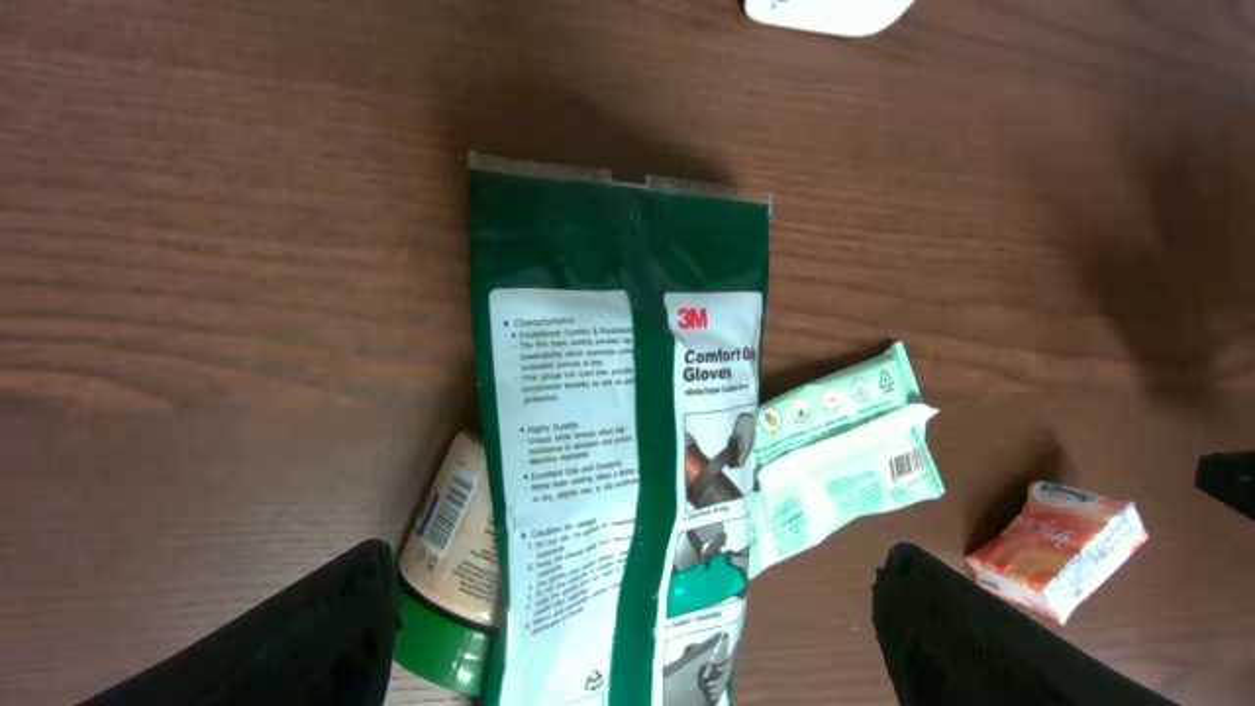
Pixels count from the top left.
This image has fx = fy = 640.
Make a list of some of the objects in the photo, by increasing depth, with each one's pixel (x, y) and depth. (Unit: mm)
1. green glove package: [618, 328], 231 mm
2. white and green packet: [842, 448], 314 mm
3. red and white packet: [1065, 542], 323 mm

